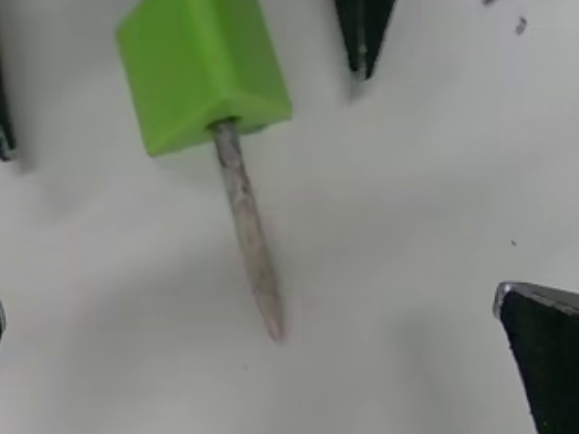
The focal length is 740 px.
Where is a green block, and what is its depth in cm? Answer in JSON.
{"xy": [195, 49], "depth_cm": 13.6}
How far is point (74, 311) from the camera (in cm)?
15.3
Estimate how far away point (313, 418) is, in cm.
14.9
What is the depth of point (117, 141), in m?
0.16
